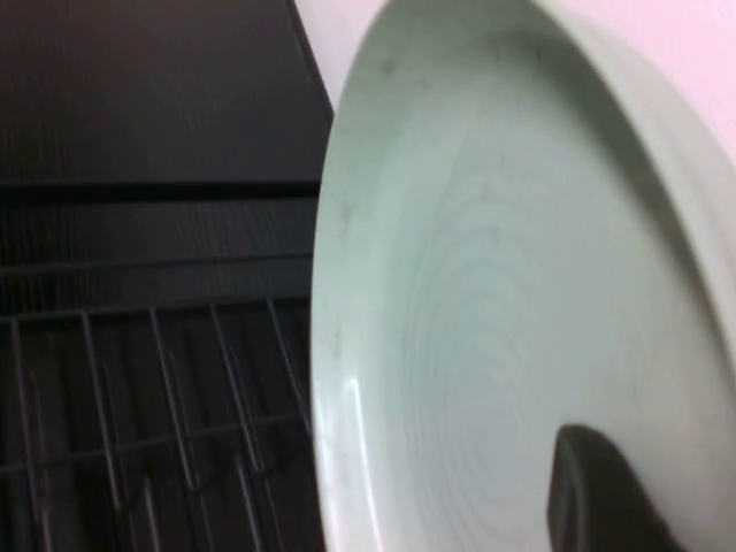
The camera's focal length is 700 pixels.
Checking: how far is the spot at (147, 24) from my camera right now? 44.9 centimeters.
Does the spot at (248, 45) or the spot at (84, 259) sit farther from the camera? The spot at (248, 45).
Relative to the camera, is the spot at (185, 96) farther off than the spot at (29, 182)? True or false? True.
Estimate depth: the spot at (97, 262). 35.0 centimeters.
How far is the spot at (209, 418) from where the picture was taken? 32.3 centimeters.
